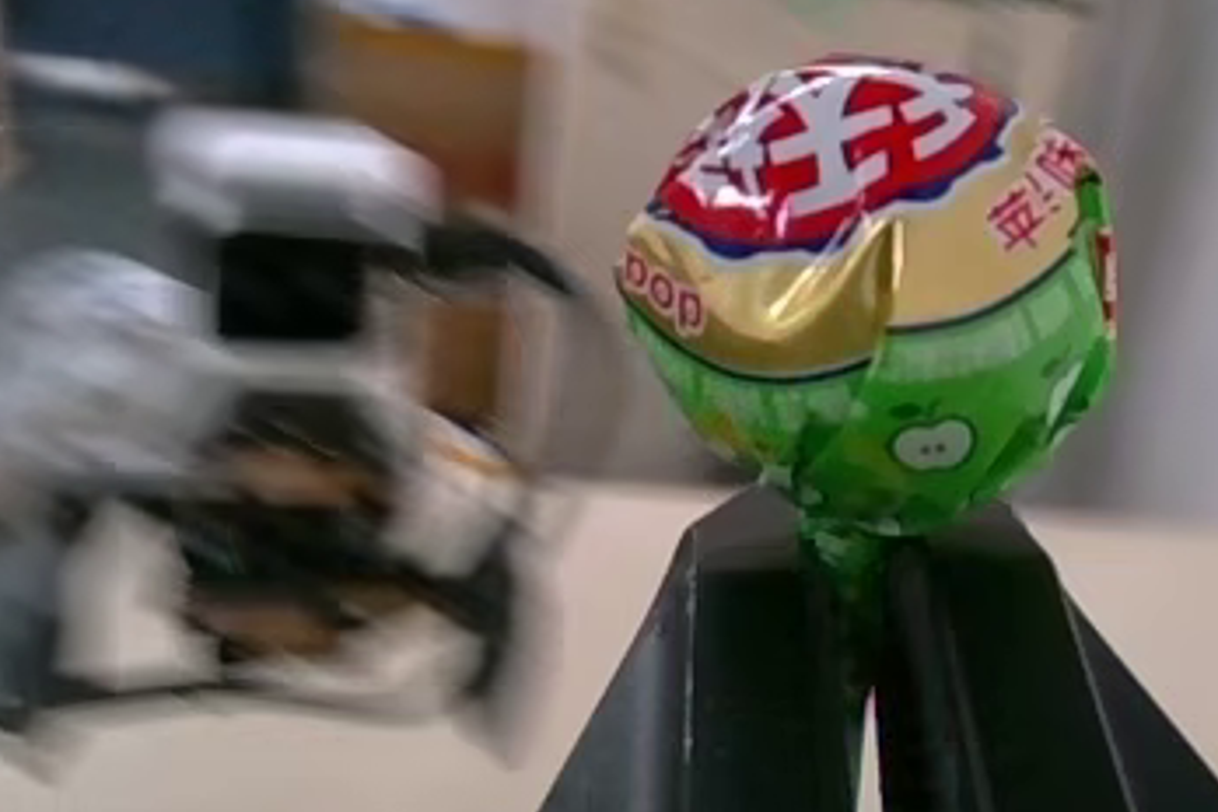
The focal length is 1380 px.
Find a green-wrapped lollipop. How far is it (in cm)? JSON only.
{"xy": [873, 285], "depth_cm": 7.2}
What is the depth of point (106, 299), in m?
0.317
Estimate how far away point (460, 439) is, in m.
0.341
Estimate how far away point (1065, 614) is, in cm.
7.3
